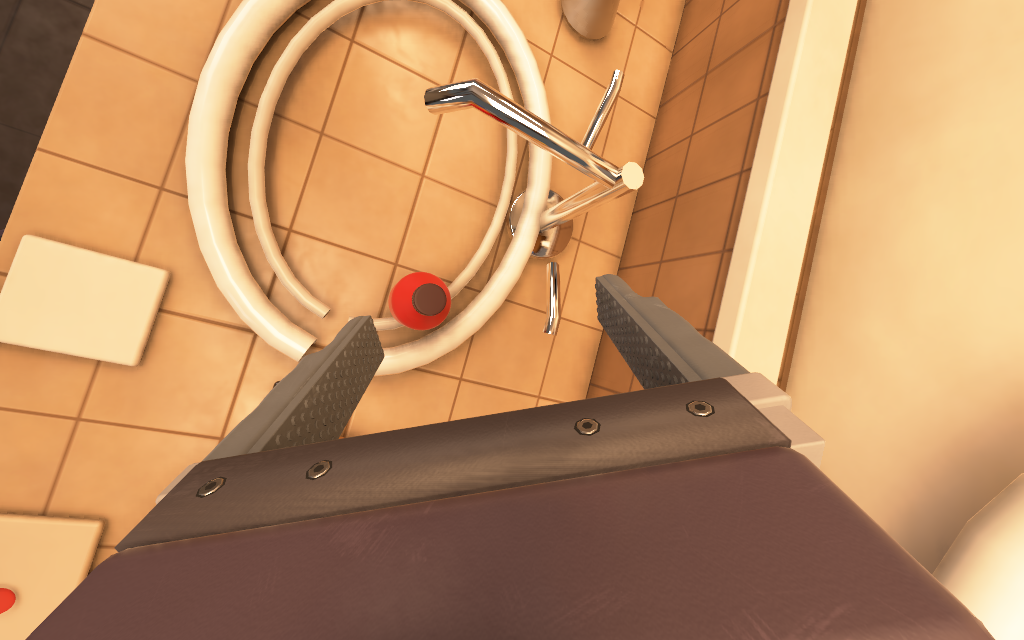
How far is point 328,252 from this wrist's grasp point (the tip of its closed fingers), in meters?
0.37

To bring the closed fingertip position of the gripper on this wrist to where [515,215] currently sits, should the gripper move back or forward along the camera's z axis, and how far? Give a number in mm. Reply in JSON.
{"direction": "forward", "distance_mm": 362}

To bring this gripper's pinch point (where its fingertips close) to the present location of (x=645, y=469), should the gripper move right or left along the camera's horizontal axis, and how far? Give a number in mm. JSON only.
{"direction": "right", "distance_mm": 33}

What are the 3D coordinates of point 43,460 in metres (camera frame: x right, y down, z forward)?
(-0.484, 0.145, 0.381)

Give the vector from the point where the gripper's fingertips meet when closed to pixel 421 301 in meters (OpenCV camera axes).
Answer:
(-0.074, -0.017, 0.169)

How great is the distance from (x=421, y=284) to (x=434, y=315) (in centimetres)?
4.6

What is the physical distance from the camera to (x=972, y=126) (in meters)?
0.59

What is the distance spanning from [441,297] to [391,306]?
0.08 m

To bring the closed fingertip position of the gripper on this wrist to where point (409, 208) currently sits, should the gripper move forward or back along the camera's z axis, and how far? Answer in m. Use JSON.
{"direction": "forward", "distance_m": 0.320}

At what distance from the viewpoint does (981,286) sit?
0.53 m

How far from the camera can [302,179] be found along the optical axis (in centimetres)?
45.9

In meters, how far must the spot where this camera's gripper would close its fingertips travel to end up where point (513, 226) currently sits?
0.39

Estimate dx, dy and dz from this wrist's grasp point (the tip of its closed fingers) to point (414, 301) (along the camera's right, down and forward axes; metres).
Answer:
(-0.080, -0.017, 0.167)

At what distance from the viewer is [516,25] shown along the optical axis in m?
0.52

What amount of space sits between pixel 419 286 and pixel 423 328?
6.2 centimetres

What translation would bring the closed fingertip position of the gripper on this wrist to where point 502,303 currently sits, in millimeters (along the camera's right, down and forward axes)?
(-1, -23, 353)

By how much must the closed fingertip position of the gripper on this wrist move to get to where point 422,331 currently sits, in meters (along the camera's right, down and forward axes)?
(-0.112, 0.017, 0.330)

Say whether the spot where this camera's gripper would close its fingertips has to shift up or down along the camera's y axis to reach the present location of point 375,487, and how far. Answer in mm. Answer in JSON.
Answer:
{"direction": "down", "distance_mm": 30}

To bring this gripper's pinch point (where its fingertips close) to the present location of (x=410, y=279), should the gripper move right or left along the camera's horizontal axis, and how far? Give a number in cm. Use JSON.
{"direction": "left", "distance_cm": 9.6}

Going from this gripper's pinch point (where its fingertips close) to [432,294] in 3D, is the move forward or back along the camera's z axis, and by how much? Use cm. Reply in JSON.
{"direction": "forward", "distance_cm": 17.3}
